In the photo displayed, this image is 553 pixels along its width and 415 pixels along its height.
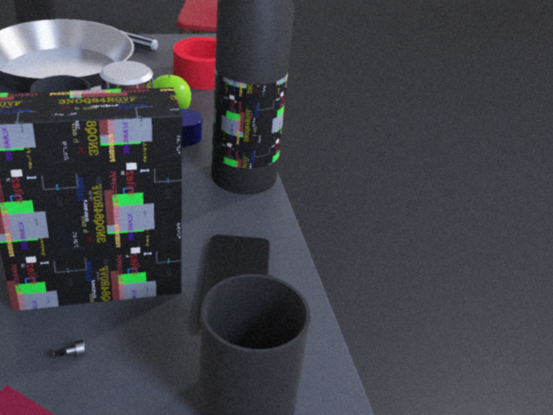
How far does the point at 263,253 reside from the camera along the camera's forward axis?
75.5 centimetres

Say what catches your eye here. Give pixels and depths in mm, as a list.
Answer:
- bolt (72,350): 614 mm
- pan (53,50): 1158 mm
- mug (252,325): 605 mm

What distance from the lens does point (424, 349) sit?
1.95 metres

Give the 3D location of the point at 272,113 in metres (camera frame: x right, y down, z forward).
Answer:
(-0.005, -0.113, 0.804)

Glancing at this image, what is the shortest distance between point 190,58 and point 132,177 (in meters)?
0.52

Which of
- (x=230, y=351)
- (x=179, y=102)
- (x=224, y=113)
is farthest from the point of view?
(x=179, y=102)

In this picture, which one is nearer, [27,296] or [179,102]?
[27,296]

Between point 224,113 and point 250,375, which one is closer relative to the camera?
point 250,375

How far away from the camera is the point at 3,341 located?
62.8cm

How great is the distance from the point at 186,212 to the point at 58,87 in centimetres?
27.5

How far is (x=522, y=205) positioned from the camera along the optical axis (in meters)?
2.61

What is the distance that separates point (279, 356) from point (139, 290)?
226 mm

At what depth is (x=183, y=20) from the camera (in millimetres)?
2634

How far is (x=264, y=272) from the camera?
2.388 feet

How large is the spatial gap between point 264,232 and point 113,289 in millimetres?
203

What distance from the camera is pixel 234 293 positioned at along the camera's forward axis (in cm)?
57.6

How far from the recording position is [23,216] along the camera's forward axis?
598 mm

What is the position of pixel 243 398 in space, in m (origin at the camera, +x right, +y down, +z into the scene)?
(-0.026, 0.153, 0.534)
